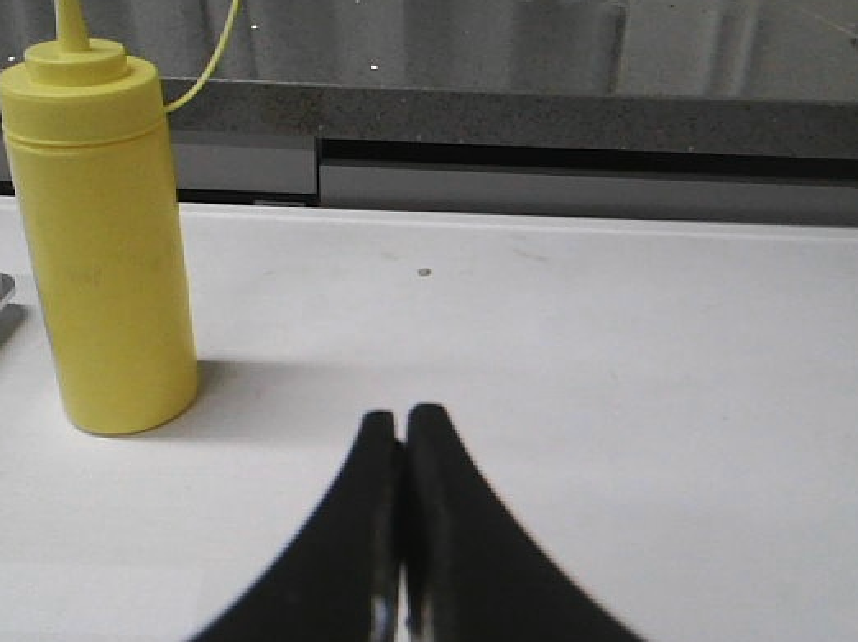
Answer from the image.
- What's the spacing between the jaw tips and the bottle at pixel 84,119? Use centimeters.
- Roughly 23.8 cm.
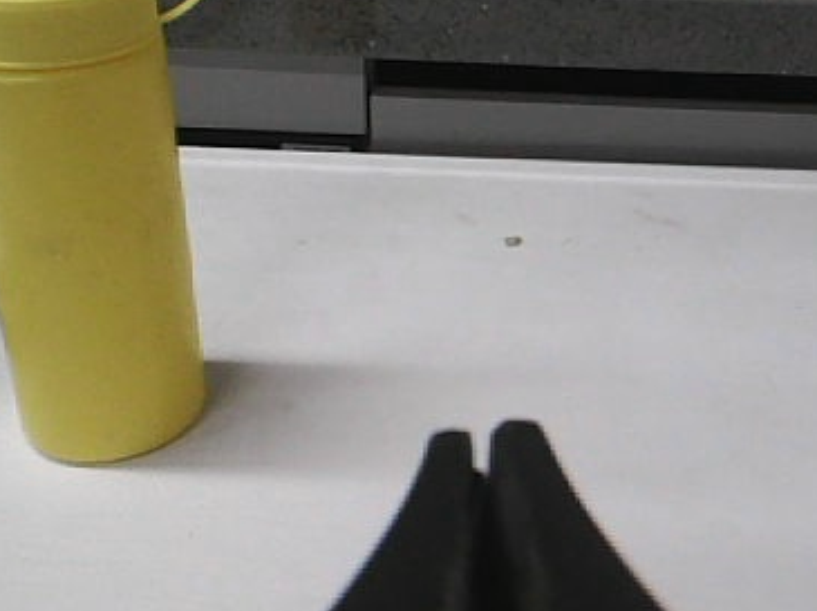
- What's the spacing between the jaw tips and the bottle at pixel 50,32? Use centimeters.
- Roughly 23.8 cm.
